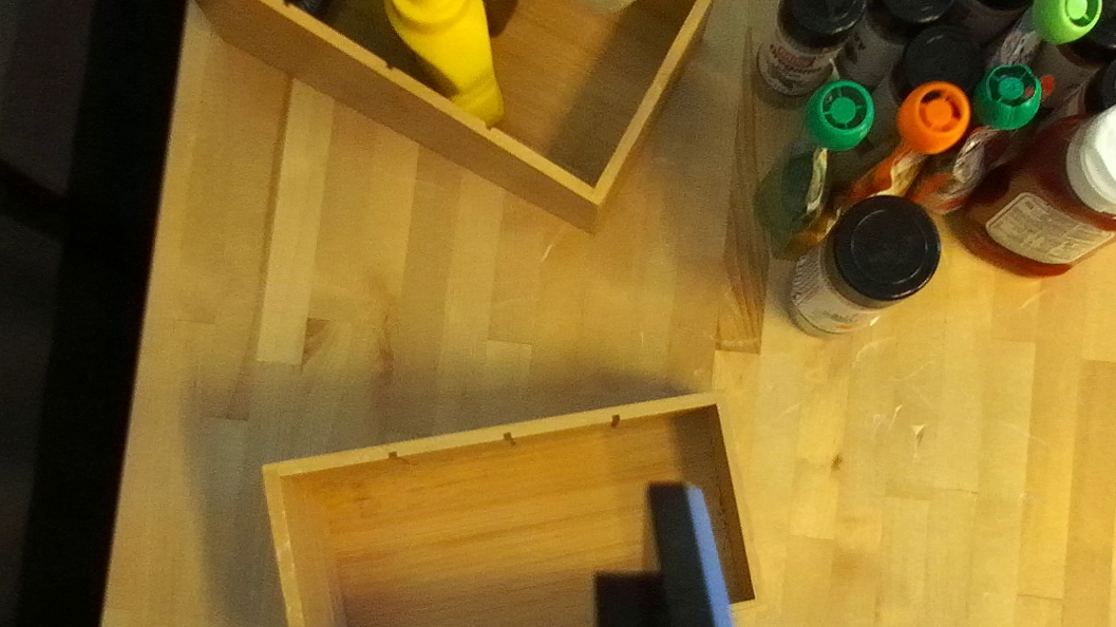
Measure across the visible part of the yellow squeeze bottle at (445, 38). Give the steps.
True span ≈ 4.2 cm
Opposite edges: (416, 55), (486, 15)
Span in the image = √((486 − 416)² + (55 − 15)²) = 81 px
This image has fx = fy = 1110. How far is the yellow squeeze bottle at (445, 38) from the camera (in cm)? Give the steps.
Distance = focal length × true span ÷ span in the image = 1110 × 4.2 ÷ 81 = 57.6 cm
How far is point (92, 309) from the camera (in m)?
0.904
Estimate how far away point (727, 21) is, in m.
0.701
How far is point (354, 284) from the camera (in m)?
0.690
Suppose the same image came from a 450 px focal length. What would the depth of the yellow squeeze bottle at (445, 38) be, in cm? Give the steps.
Distance = focal length × true span ÷ span in the image = 450 × 4.2 ÷ 81 = 23.3 cm
